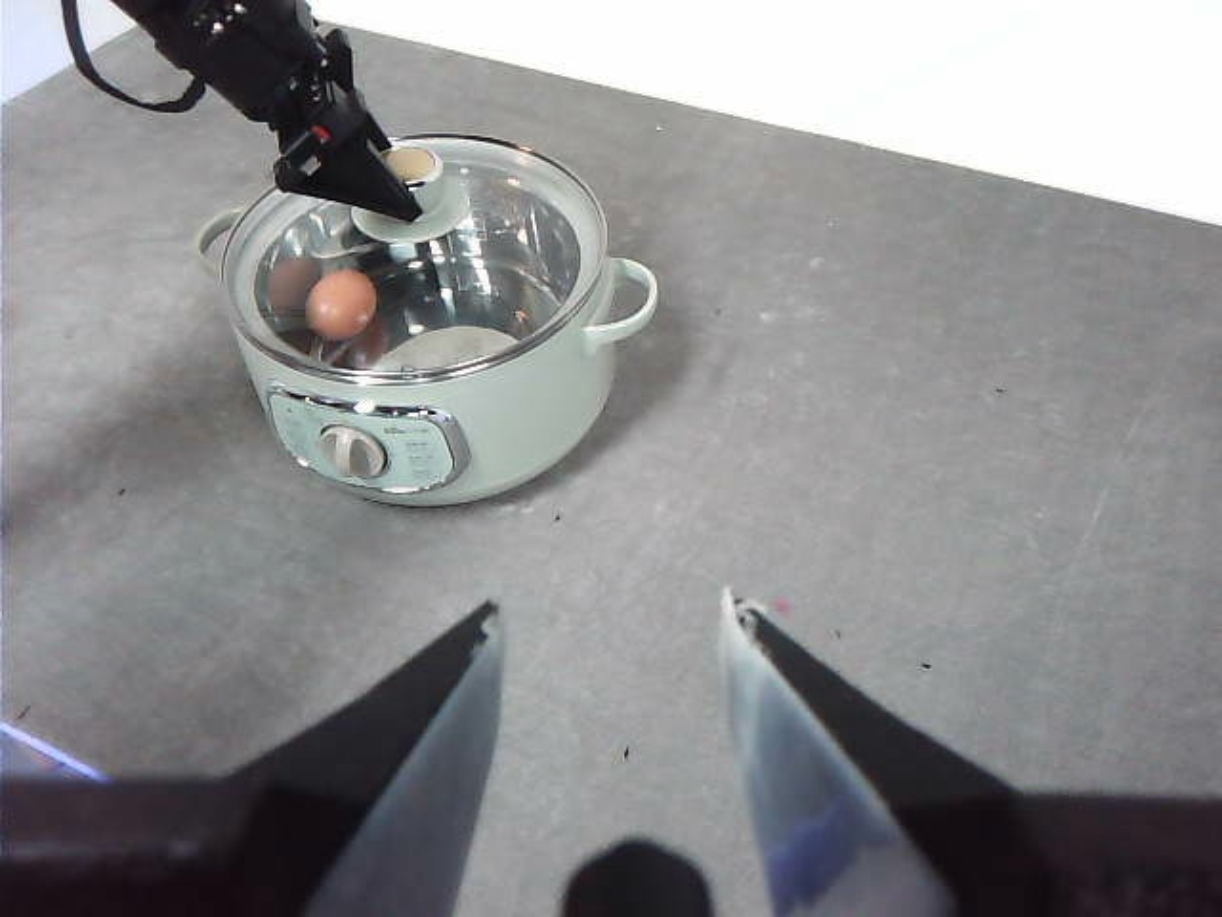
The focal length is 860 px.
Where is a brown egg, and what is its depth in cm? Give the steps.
Position in the image: (340, 302)
Endpoints: (341, 270), (341, 341)
Span in pixels = 341 − 270 = 71 px
Real span ≈ 4.8 cm
Depth = focal length × real span ÷ span in pixels = 860 × 4.8 ÷ 71 = 58.1 cm
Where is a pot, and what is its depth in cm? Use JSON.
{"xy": [516, 430], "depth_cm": 52.2}
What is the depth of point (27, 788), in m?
0.06
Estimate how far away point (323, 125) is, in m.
0.45
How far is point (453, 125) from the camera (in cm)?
85.9
